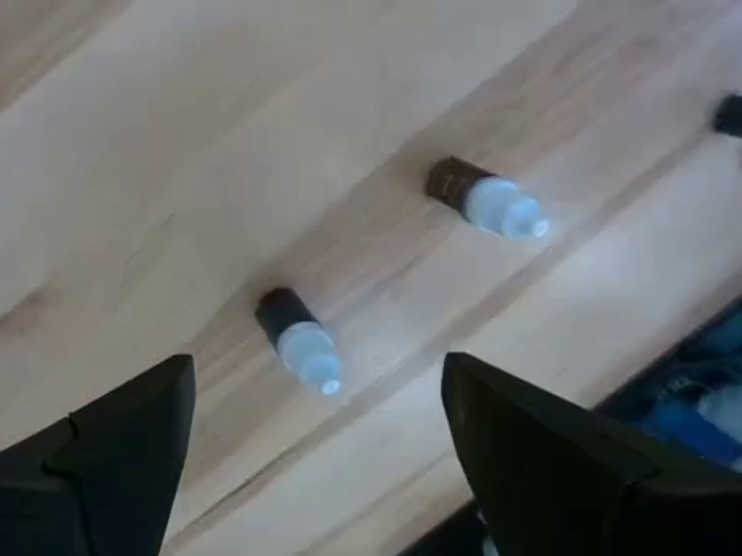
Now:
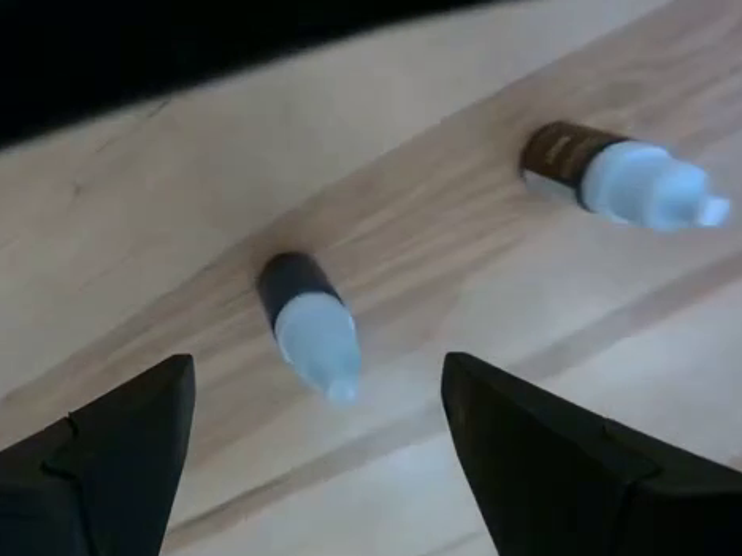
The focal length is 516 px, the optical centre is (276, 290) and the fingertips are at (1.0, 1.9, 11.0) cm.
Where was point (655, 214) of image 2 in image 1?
[508, 230]
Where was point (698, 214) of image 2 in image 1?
[532, 230]
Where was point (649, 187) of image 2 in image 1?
[502, 211]
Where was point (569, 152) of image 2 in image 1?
[454, 187]
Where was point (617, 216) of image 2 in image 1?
[487, 229]
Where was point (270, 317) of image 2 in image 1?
[271, 339]
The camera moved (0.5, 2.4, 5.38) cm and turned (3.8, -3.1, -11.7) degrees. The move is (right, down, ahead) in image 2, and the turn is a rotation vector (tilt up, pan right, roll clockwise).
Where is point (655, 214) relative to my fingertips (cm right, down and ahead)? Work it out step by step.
Same point in image 1: (508, 230)
Lens distortion: small
Without the rotation = (508, 230) rotated by (-3.8, 3.1, 11.7) degrees = (546, 315)
Disparity in x = 546 - 655 = -109 px
Pixels from centre = 546 - 276 = 270 px
Depth = (focal length * move right - pixels from centre * move ahead) / disparity = (516 * 0.5 - 270 * 5.38) / (-109) = (258 - 1452.6) / (-109) = -1194.6 / (-109) = 11.0 cm
Right of the camera = (x - centre x) * depth / focal length = (655 - 276) * 11.0 / 516 = 8.1 cm
Down from the camera = (y - centre y) * depth / focal length = (214 - 290) * 11.0 / 516 = -1.6 cm
Offset = (right, down, depth) - fingertips = (8.1, -1.6, 11.0) - (1.0, 1.9, 11.0) = (7.1, -3.5, 0.0) cm
Between the fingers? no
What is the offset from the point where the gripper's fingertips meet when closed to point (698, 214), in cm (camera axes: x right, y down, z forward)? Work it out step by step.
Same point in image 1: (532, 230)
Lens distortion: small
Without the rotation = (532, 230) rotated by (-3.8, 3.1, 11.7) degrees = (571, 320)
Disparity in x = 571 - 698 = -127 px
Pixels from centre = 571 - 276 = 295 px
Depth = (focal length * move right - pixels from centre * move ahead) / disparity = (516 * 0.5 - 295 * 5.38) / (-127) = (258 - 1587.1) / (-127) = -1329.1 / (-127) = 10.5 cm
Right of the camera = (x - centre x) * depth / focal length = (698 - 276) * 10.5 / 516 = 8.6 cm
Down from the camera = (y - centre y) * depth / focal length = (214 - 290) * 10.5 / 516 = -1.5 cm
Offset = (right, down, depth) - fingertips = (8.6, -1.5, 10.5) - (1.0, 1.9, 11.0) = (7.6, -3.4, -0.5) cm
Between the fingers? no
